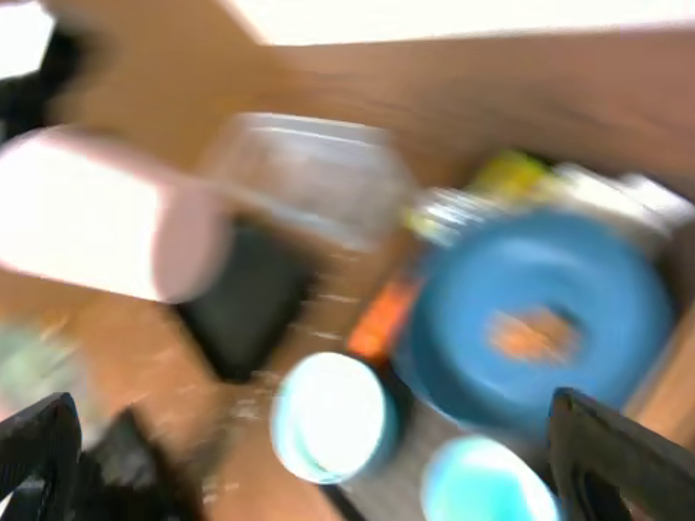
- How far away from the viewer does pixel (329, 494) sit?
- ~462 mm
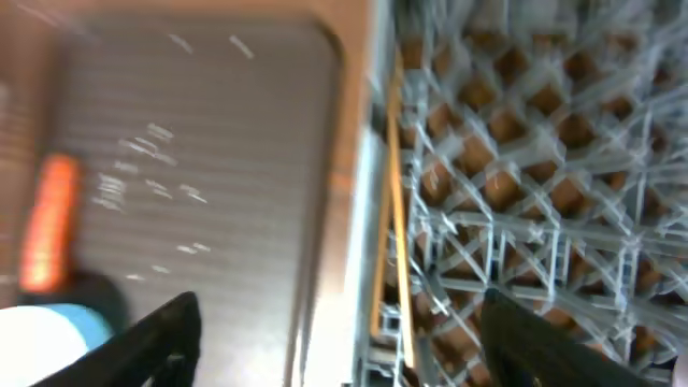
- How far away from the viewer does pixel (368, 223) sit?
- ~221 mm
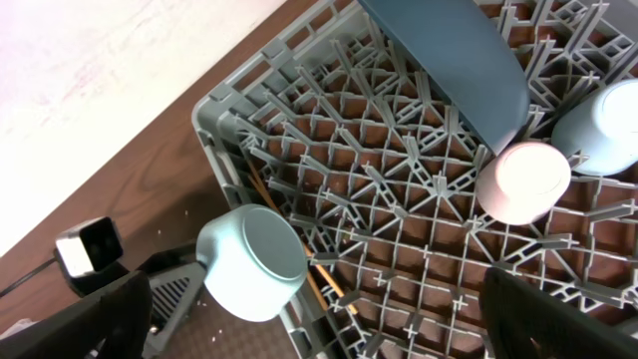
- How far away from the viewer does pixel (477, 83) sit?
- ~206 mm
